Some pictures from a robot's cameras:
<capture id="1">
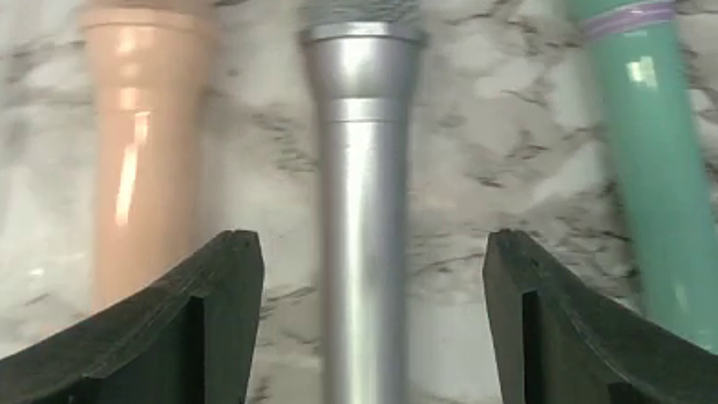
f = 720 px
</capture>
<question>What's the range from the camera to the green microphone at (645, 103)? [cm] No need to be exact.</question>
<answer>27</answer>
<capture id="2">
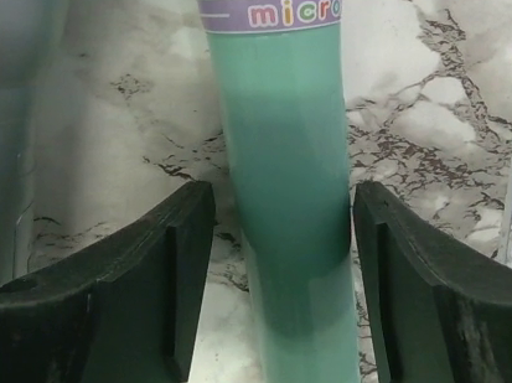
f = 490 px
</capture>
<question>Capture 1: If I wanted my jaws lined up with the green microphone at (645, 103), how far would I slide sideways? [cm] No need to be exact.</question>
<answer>right: 10</answer>
